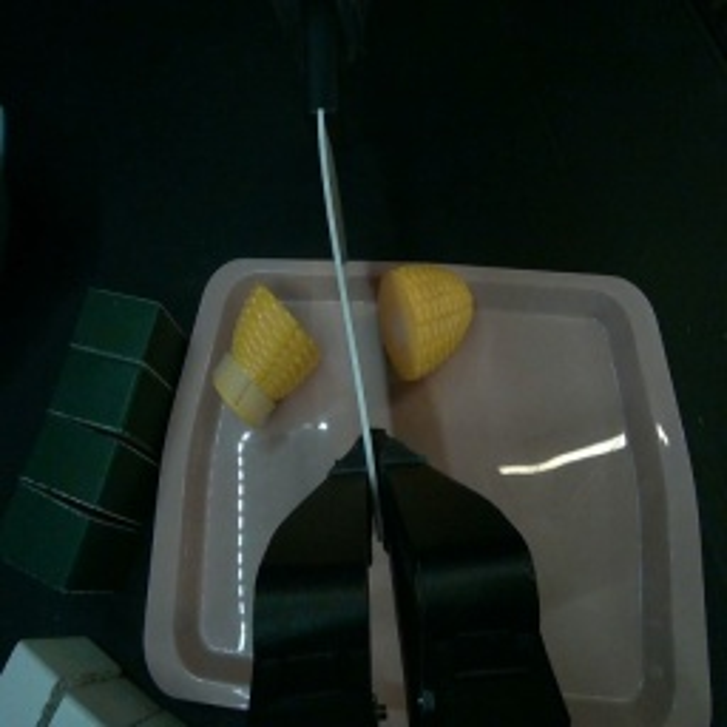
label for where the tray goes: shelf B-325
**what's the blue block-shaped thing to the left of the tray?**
it's green, not blue

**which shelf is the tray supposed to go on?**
shelf B-325

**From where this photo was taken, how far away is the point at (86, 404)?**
Close to 7.4 inches.

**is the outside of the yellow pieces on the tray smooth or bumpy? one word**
bumpy

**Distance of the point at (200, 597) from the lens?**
Its depth is about 7.6 inches.

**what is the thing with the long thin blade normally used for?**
cutting food

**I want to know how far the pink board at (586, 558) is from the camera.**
I'd estimate 7.4 inches.

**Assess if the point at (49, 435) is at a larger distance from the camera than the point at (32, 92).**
no

